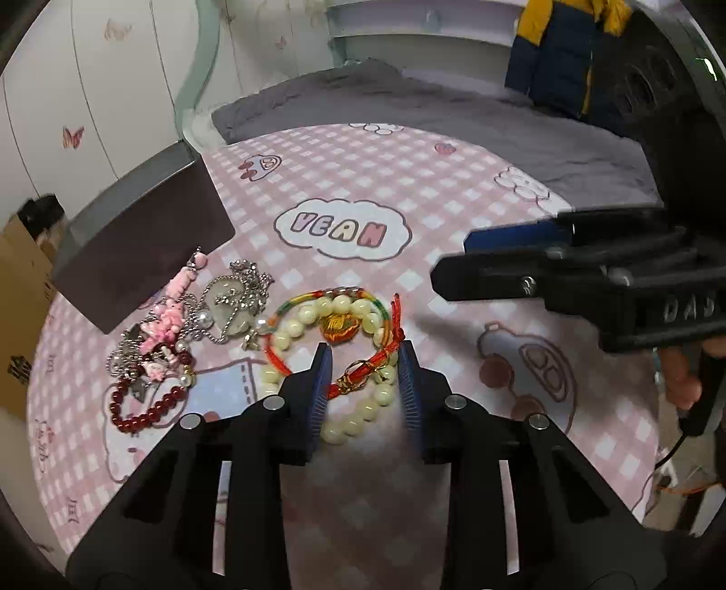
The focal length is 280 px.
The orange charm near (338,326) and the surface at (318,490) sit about 77 millimetres from each other.
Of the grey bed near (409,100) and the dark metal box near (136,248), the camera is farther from the grey bed.
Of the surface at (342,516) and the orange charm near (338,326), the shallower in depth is the surface at (342,516).
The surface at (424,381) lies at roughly 89 millimetres from the camera.
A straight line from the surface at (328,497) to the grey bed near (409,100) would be 1174 millimetres long.
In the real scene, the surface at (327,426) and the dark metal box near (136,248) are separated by 159 millimetres, point to point.
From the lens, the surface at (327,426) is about 106 millimetres away.
